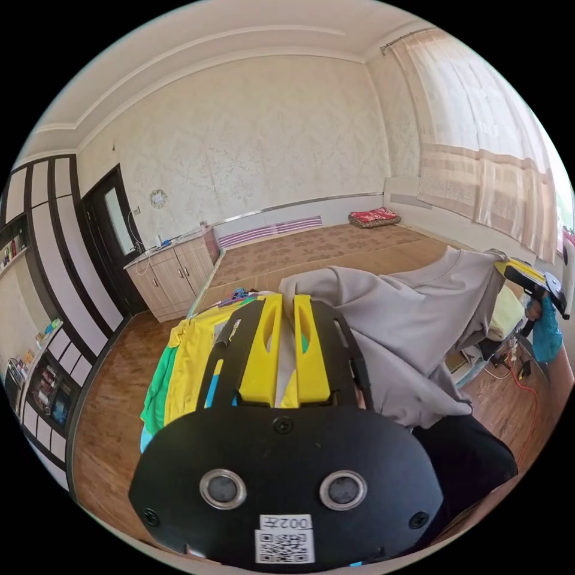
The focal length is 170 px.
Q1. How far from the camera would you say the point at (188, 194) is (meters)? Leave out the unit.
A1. 1.582

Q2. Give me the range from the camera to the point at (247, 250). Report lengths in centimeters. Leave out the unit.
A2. 175.8

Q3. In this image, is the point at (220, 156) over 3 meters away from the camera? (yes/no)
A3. No

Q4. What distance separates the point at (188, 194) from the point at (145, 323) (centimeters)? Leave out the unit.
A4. 188.2

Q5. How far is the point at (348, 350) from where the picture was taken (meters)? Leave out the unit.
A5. 0.078

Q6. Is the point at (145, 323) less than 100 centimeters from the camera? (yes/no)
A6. No

